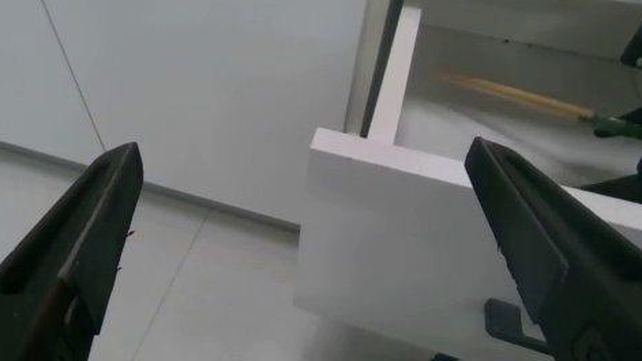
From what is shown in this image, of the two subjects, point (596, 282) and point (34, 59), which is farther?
point (34, 59)

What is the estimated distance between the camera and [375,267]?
0.323 m

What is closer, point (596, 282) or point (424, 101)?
point (596, 282)

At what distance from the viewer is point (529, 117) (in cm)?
54.8

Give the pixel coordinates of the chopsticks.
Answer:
(521,96)

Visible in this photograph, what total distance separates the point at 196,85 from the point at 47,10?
0.681 feet

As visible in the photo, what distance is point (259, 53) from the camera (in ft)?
1.631

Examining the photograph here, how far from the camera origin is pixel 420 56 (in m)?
0.598

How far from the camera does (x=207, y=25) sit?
48.3cm

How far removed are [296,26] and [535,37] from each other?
35.0 centimetres

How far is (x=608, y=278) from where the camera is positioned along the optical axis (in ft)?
0.274

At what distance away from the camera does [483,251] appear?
283 mm

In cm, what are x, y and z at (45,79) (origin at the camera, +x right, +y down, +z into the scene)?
(-40.7, -15.0, 61.2)

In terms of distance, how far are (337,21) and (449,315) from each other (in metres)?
0.292

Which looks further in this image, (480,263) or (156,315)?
(156,315)

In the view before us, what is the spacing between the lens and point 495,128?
20.87 inches

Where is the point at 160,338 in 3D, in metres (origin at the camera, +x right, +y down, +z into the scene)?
(-0.259, 0.254, 0.691)

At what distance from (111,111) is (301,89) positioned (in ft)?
1.013
